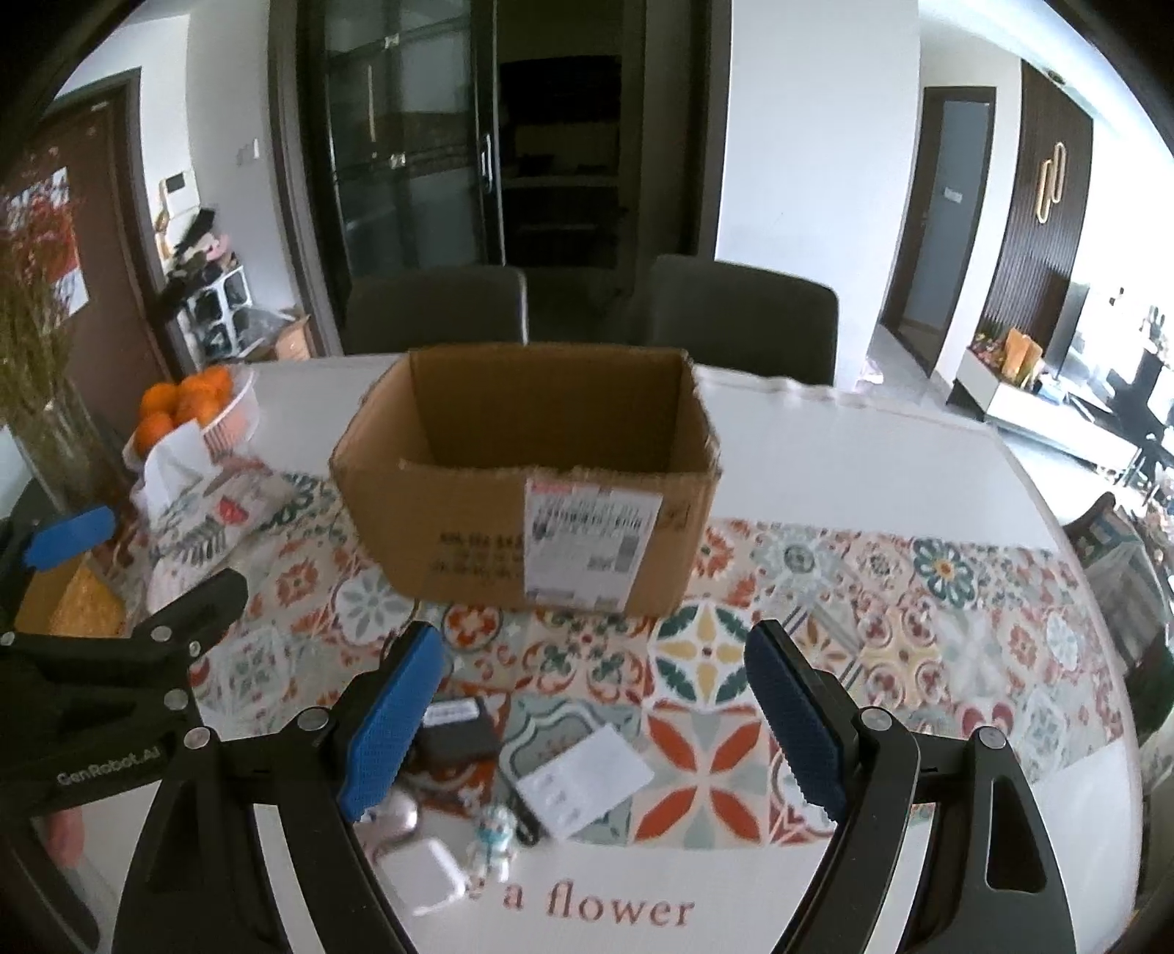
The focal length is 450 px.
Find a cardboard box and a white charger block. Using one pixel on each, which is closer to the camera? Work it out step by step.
Cardboard box: at (499, 475), depth ~ 23.6 cm
White charger block: at (422, 872), depth ~ 18.5 cm
Depths: 18.5 < 23.6
Answer: white charger block
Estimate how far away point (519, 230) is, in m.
2.741
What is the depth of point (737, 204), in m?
1.087
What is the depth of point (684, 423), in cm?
32.9
